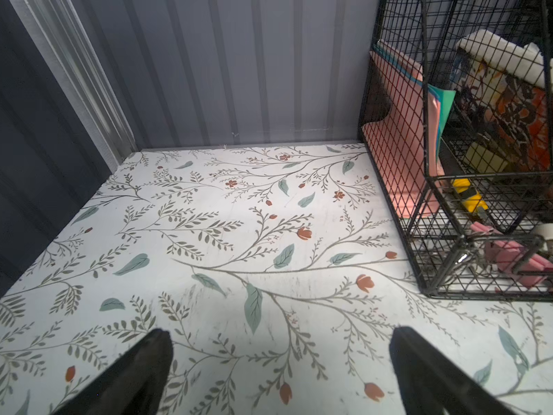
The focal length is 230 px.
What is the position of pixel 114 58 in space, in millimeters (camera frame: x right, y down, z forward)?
(-249, -215, 359)

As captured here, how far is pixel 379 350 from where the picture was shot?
0.544 feet

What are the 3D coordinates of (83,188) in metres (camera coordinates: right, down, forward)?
(-0.300, -0.028, 0.363)

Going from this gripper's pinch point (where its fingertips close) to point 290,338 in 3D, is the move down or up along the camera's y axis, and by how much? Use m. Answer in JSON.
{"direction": "down", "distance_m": 0.041}

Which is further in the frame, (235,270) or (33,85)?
(33,85)

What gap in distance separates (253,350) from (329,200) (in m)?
0.173

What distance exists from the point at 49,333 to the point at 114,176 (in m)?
0.219

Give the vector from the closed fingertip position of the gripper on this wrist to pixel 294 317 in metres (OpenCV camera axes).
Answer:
(0.014, 0.032, 0.090)

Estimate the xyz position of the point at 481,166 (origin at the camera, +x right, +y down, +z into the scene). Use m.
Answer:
(0.259, -0.048, 0.290)

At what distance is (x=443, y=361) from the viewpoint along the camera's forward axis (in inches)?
2.81

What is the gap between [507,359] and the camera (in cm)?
15.7

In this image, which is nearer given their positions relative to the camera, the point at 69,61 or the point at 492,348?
the point at 492,348

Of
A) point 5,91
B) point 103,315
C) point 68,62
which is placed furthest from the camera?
point 68,62

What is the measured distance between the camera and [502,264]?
0.610 ft

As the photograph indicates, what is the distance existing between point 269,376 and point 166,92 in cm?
40.8

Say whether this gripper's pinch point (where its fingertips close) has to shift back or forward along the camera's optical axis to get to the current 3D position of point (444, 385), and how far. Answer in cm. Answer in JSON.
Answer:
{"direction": "back", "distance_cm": 3.0}

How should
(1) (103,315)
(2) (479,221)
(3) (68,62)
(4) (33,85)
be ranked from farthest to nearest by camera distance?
(3) (68,62)
(4) (33,85)
(2) (479,221)
(1) (103,315)

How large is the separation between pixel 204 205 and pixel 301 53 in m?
0.256

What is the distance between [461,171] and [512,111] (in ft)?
0.207

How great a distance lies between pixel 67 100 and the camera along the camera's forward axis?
1.125ft

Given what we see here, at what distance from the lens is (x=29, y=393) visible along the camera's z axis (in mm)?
160

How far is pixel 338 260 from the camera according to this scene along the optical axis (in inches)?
8.69

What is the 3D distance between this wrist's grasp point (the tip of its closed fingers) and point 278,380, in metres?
0.085

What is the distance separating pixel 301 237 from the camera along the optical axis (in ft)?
0.795

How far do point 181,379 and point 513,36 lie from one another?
1.748 ft

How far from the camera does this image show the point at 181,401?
15.1 cm

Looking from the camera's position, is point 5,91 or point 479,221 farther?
point 5,91
